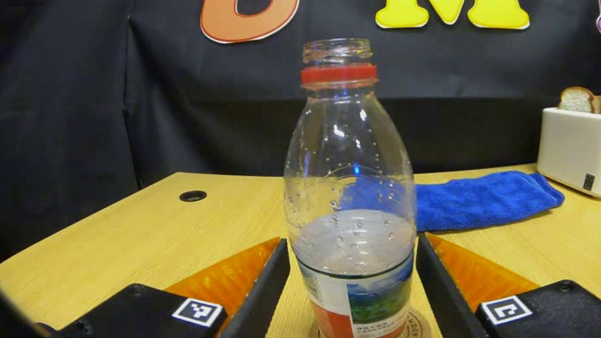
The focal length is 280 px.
**Question:** If you measured from the camera, would the spot at pixel (x=251, y=277) or the spot at pixel (x=483, y=72) be closer? Reply in plain English.
**Answer:** The spot at pixel (x=251, y=277).

**Question:** Is it the case that the spot at pixel (x=329, y=302) is closer to the camera than the spot at pixel (x=431, y=212)? Yes or no?
**Answer:** yes

**Question:** Give me the range from the camera to the spot at pixel (x=150, y=149). Roughly is fine. Reply in plain English.
**Answer:** It's roughly 677 mm from the lens.

**Question:** Camera distance of the spot at pixel (x=552, y=20)? Roughly is fine. Reply in plain English.
**Answer:** It's about 307 mm away.

**Question:** What is the depth value of the spot at pixel (x=140, y=133)? Roughly is fine. Reply in plain English.
**Answer:** Around 662 mm.

**Question:** Q: distance between the spot at pixel (x=140, y=133) and the spot at pixel (x=483, y=72)? Roughly is fine. Reply in plain English.
**Answer:** I get 838 mm.

